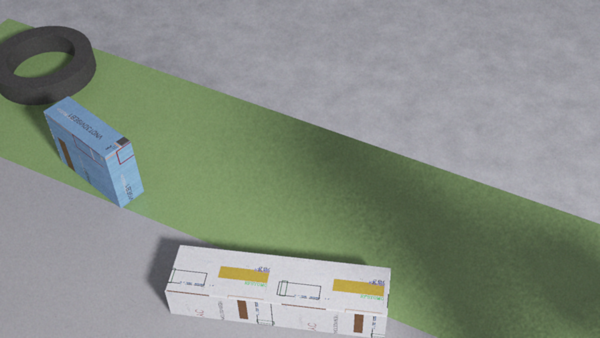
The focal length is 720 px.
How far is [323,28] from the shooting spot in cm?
220.9

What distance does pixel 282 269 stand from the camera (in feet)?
1.950

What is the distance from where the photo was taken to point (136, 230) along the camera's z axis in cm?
67.0

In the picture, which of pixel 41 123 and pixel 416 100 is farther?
pixel 416 100

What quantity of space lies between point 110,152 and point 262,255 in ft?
0.541

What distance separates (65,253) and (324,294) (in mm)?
245

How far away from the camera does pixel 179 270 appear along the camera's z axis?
0.596 meters

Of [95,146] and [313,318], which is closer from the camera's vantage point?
[313,318]

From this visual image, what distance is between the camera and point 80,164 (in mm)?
697

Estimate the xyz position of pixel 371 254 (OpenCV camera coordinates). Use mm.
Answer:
(64, 76, 647)

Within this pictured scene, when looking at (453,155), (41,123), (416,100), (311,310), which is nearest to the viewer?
(311,310)

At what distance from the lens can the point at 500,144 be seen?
185.7cm

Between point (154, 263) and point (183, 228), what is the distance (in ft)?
0.149

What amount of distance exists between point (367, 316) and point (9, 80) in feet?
1.565

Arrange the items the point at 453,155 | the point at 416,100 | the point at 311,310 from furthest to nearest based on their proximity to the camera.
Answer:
the point at 416,100
the point at 453,155
the point at 311,310

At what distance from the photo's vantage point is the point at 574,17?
2.219 metres

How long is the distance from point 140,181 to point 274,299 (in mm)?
198

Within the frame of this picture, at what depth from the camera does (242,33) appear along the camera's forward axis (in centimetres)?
220.2

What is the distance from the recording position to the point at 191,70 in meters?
2.085

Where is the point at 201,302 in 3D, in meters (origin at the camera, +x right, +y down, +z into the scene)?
(-0.080, 0.108, 0.588)

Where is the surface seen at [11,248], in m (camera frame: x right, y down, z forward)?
(-0.262, 0.072, 0.659)

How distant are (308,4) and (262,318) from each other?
182.4cm
